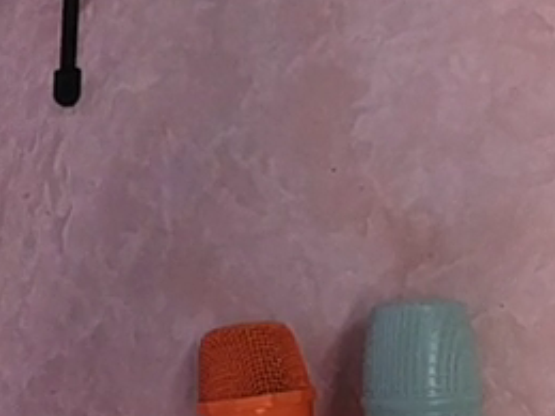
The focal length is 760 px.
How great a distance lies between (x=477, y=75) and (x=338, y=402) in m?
0.151

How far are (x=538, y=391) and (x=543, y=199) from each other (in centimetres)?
7.6

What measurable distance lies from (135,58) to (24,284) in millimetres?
143

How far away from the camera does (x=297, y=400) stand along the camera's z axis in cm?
28.8

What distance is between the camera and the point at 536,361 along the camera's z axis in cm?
27.6

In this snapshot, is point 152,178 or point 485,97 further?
point 152,178

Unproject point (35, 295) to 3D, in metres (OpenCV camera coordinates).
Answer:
(-0.138, 0.050, 0.414)

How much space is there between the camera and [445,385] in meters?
0.257

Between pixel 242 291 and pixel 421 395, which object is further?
pixel 242 291

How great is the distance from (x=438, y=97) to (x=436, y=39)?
0.028m

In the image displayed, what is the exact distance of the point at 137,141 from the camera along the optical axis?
0.397 m

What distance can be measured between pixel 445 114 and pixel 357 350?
4.22 inches

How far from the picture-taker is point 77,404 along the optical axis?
38.5 centimetres

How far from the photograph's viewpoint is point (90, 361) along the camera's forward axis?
1.263ft

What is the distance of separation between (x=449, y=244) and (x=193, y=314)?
129 mm

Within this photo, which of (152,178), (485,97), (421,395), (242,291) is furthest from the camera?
(152,178)

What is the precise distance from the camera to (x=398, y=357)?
261mm

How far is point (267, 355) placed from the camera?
29.3 cm

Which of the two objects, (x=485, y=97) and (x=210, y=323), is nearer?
(x=485, y=97)

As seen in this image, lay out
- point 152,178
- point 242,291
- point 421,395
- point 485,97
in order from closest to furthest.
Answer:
point 421,395
point 485,97
point 242,291
point 152,178

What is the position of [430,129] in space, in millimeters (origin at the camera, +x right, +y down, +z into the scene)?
(65, -34, 316)

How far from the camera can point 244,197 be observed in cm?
35.6

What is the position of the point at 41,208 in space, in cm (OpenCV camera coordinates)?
(-13.7, 0.2, 42.5)
